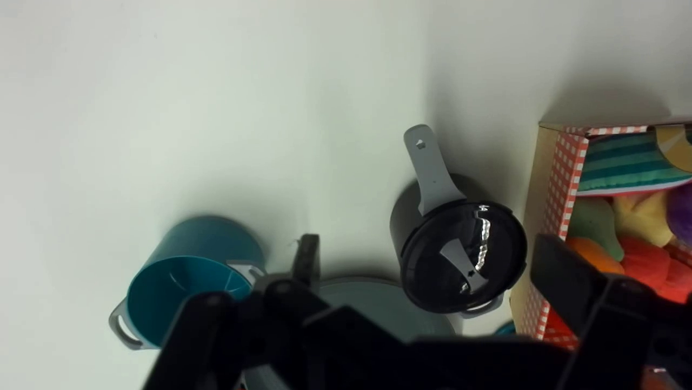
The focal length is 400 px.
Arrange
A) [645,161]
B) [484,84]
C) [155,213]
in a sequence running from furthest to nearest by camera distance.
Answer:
[155,213]
[484,84]
[645,161]

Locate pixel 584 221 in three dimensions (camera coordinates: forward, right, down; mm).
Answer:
(370, 221, 23)

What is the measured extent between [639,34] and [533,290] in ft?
0.84

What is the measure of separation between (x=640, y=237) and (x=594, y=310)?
36.9cm

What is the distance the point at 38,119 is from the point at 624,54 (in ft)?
1.75

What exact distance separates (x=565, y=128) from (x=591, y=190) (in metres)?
0.06

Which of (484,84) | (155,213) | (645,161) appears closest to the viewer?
(645,161)

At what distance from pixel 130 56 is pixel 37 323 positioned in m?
0.33

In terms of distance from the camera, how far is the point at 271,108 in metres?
0.36

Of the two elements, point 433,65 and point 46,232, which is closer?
point 433,65

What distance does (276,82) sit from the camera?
1.157 feet

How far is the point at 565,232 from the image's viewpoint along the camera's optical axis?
0.33 metres

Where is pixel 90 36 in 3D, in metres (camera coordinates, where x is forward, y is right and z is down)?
(0.326, -0.211, -0.132)

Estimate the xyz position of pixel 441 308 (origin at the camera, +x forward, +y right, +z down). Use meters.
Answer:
(0.376, 0.090, 0.106)

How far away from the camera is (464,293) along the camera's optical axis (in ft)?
1.21

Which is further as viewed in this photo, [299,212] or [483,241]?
[299,212]

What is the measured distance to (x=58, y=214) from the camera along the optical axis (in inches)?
15.44

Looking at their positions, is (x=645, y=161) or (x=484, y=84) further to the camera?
(x=484, y=84)

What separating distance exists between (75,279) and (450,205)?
1.307ft

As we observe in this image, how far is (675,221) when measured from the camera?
1.134ft

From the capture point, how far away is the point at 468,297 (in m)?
0.37

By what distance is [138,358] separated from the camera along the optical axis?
0.48 m

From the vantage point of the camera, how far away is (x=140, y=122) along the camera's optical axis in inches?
14.14
